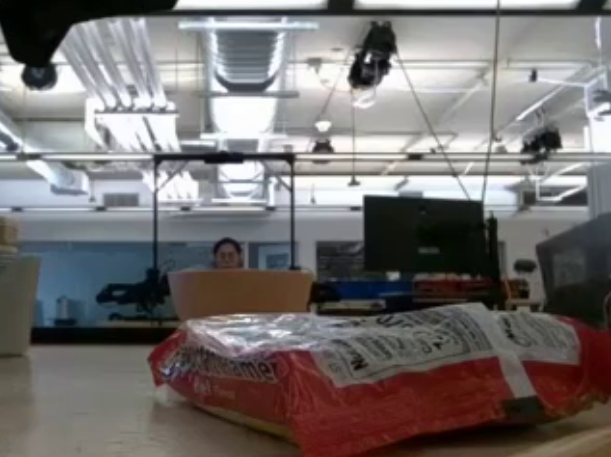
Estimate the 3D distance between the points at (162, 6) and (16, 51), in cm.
9.8
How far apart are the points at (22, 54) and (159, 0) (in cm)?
9.6
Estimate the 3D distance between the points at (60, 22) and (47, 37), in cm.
1.6
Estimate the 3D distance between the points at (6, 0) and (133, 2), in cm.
7.9
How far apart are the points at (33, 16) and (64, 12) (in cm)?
1.7
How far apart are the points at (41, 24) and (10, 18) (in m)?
0.020
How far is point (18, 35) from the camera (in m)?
0.347
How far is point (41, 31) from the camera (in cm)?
33.8
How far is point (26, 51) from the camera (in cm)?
35.8
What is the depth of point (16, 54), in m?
0.365
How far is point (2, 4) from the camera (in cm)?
34.3
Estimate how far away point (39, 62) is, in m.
0.363
